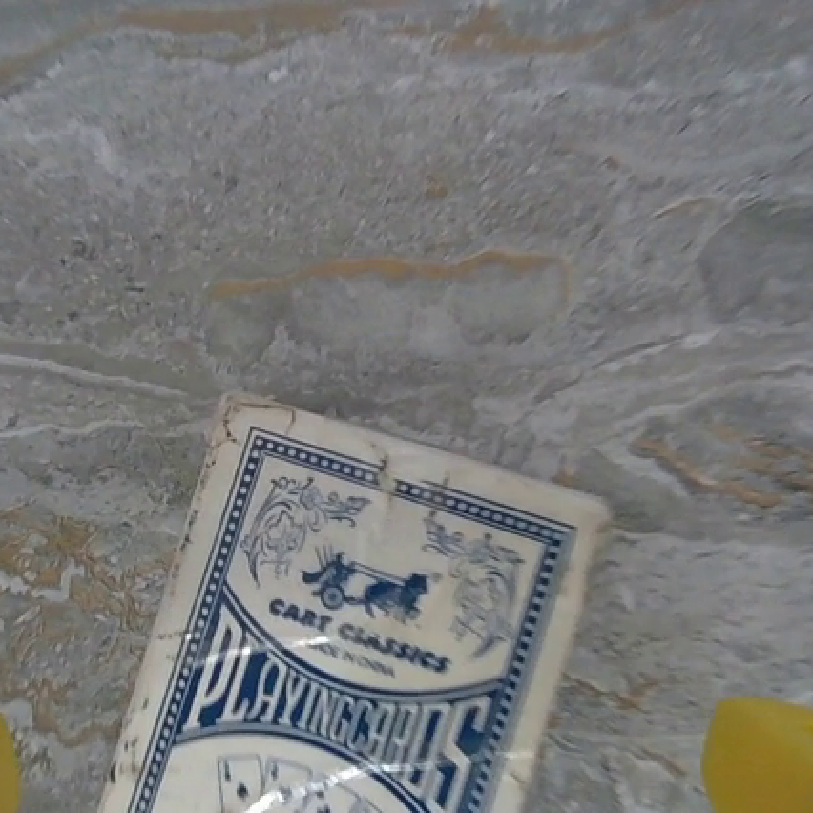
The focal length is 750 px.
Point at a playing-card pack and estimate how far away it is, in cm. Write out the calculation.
Location: (363, 630)
Opposite edges: (150, 647), (532, 760)
Span in pixels = √((532 − 150)² + (760 − 647)²) = 398 px
Physical span ≈ 6.4 cm
Distance from the camera = focal length × physical span ÷ span in pixels = 750 × 6.4 ÷ 398 = 12.1 cm
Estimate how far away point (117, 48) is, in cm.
15.7
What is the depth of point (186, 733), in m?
0.122
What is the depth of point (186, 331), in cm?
14.9
